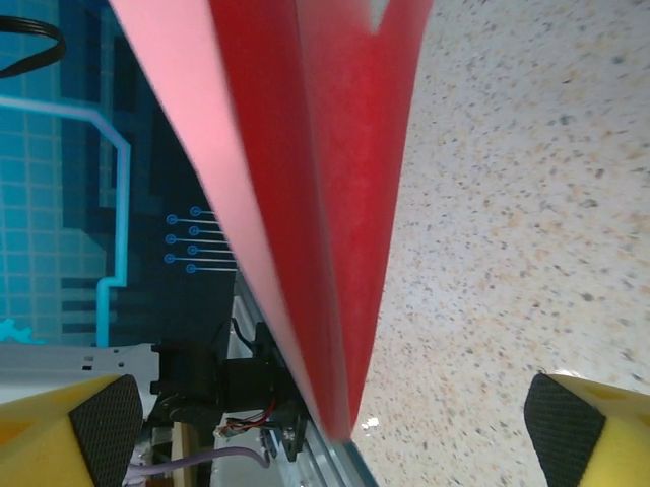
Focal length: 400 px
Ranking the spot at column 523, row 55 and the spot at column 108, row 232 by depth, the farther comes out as the spot at column 108, row 232.
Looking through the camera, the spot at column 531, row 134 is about 18.1 cm away.
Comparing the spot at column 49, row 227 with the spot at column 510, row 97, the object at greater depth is the spot at column 49, row 227.
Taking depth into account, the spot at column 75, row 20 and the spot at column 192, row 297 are 47.8 cm apart.
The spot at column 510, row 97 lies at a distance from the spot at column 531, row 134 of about 2.5 cm.
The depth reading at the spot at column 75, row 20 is 56.7 cm.
